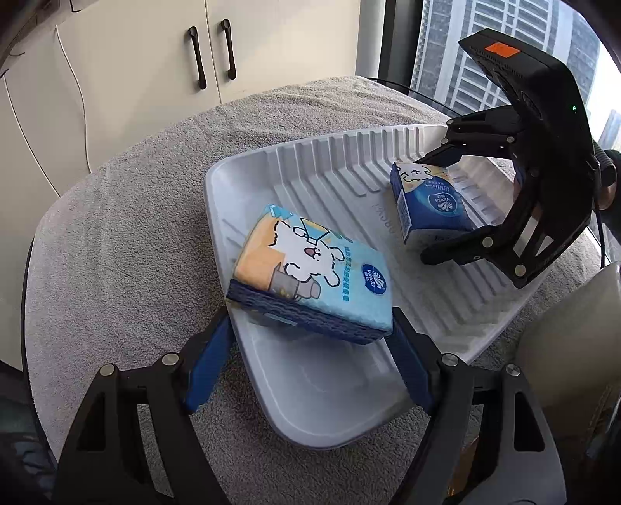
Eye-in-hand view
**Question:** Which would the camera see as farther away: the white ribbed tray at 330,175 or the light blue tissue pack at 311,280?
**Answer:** the white ribbed tray

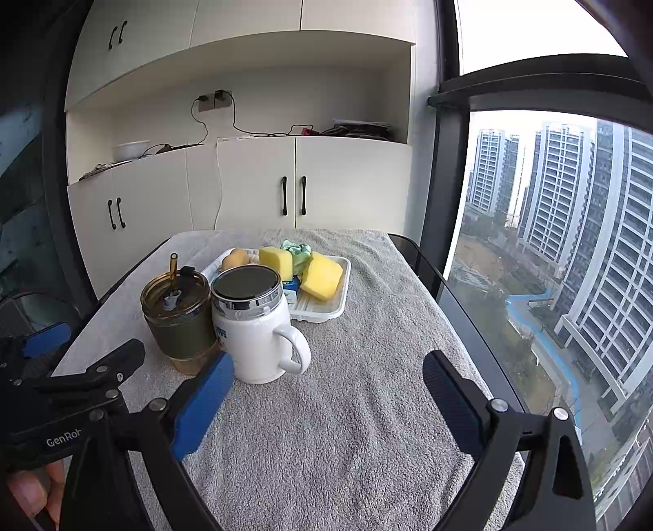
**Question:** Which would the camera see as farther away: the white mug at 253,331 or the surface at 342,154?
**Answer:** the surface at 342,154

